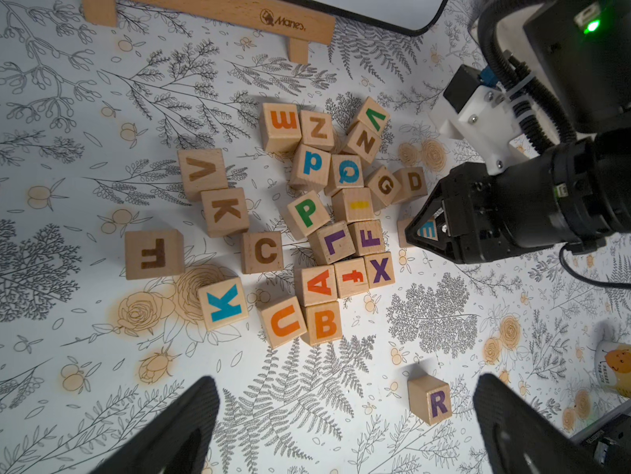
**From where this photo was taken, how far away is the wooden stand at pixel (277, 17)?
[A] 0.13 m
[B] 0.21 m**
B

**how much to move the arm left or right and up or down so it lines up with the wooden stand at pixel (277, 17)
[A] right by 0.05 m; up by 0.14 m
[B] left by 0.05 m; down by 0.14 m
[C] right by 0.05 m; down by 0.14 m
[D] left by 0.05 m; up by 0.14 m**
D

